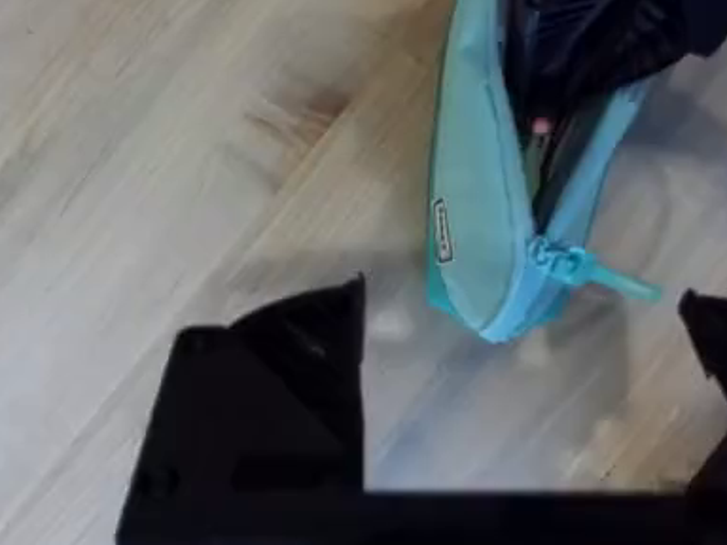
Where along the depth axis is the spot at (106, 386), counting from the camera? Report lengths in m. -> approx. 0.407 meters
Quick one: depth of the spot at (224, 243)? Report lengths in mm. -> approx. 408 millimeters
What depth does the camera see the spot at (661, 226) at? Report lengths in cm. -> approx. 40.1 centimeters
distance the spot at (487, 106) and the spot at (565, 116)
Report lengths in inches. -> approx. 1.4 inches
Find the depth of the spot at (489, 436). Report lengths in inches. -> approx. 15.7 inches
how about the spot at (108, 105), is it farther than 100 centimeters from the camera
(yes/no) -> no
